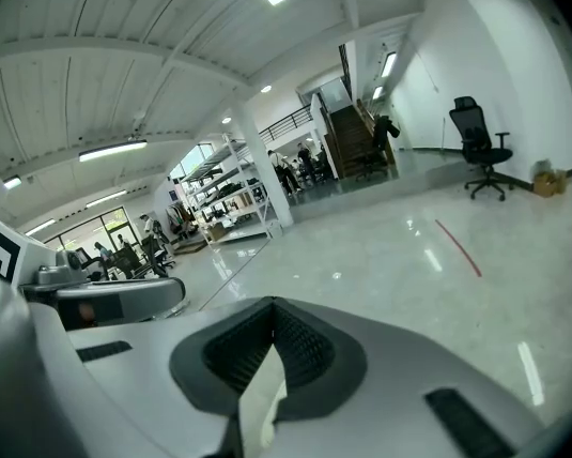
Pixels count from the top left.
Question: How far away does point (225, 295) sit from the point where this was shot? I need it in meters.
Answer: Looking through the camera, point (225, 295) is about 1.65 m away.

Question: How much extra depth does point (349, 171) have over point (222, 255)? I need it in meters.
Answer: The depth of point (349, 171) exceeds that of point (222, 255) by 1.19 m.

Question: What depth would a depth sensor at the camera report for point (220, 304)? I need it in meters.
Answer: Point (220, 304) lies at roughly 1.52 m from the camera.

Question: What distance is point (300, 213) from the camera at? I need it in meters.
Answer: Looking through the camera, point (300, 213) is about 3.13 m away.

